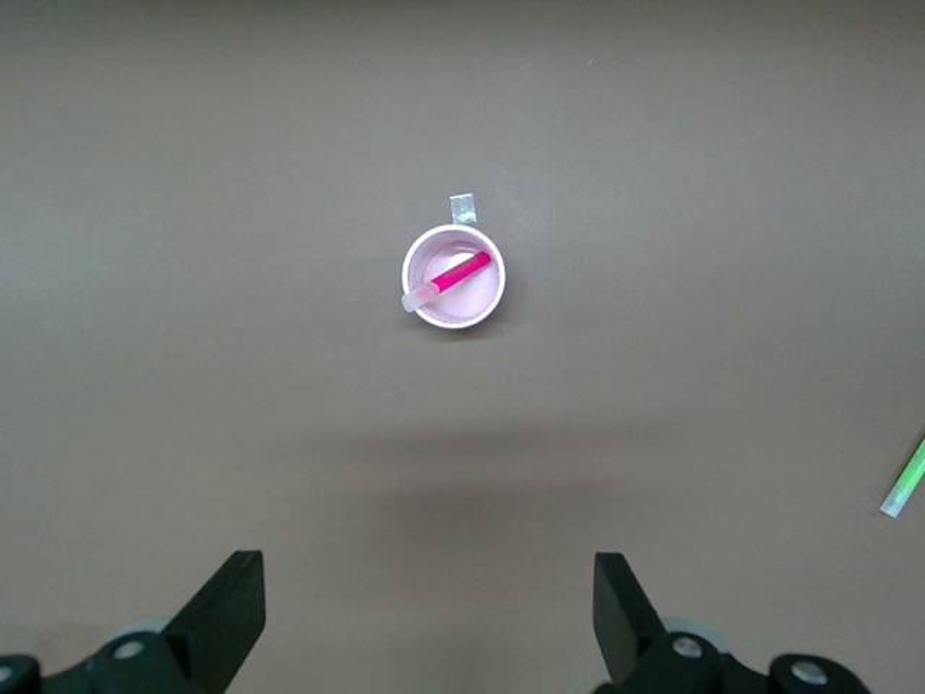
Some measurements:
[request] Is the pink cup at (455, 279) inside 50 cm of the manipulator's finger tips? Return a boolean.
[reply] true
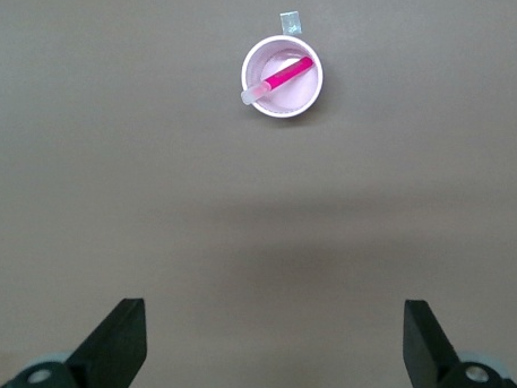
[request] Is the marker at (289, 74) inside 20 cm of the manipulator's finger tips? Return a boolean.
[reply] false
